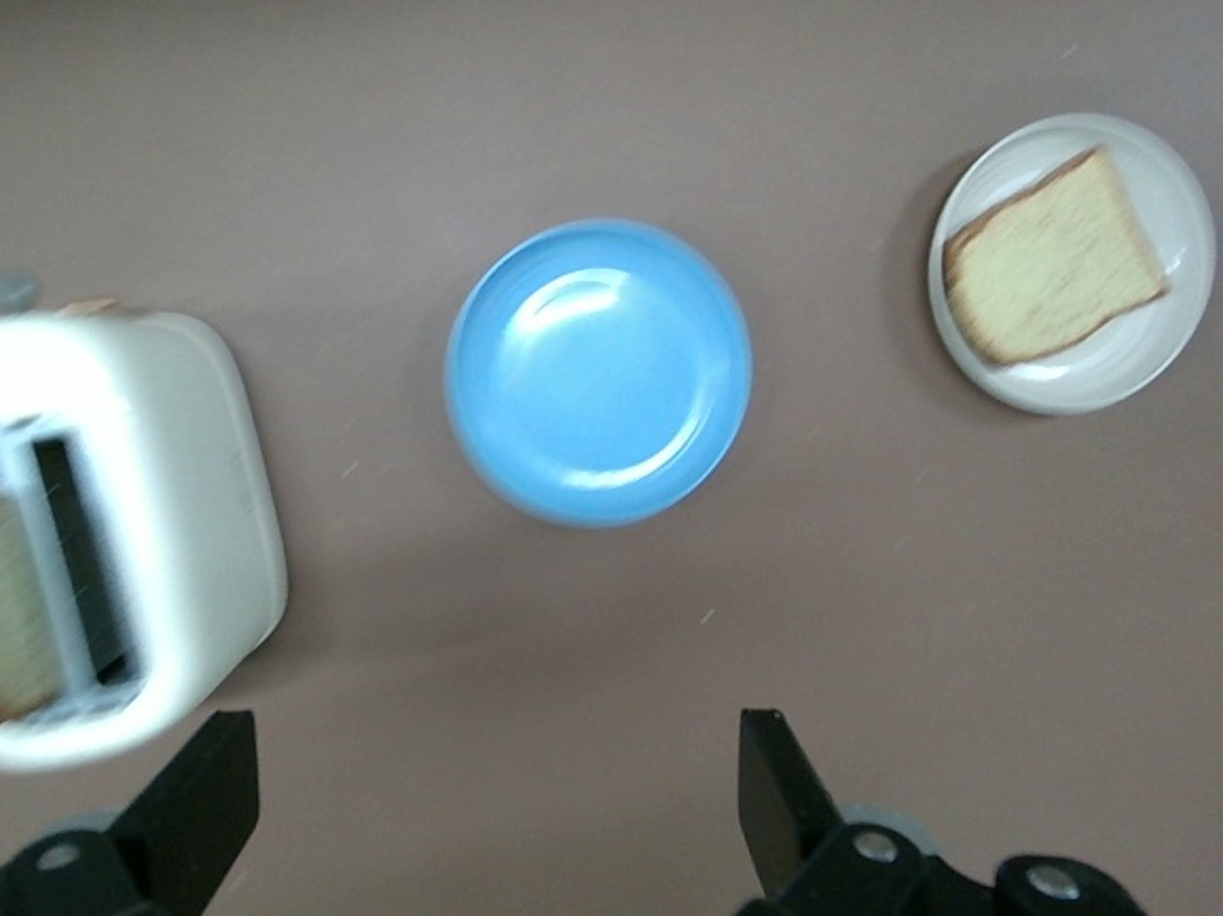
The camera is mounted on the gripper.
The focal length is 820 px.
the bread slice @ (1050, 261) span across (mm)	148
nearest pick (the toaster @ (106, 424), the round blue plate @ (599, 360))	toaster
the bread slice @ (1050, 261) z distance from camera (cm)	57
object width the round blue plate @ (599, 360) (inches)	8
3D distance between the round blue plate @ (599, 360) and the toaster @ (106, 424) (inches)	12
